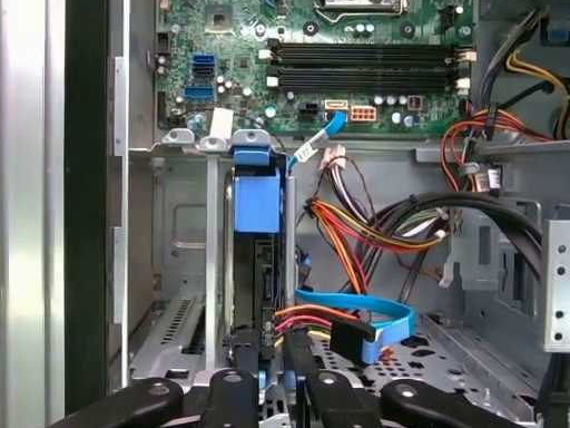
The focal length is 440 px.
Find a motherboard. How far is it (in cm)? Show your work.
Location: (301, 15)
Edges: (158, 21), (472, 21)
Size in pixels = 472 - 158 = 314 px
True size ~ 24.6 cm
Depth = focal length * true size / size in pixels = 440 * 24.6 / 314 = 34.5 cm
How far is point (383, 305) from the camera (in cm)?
23.5
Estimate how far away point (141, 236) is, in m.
0.327
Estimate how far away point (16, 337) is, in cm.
37.5
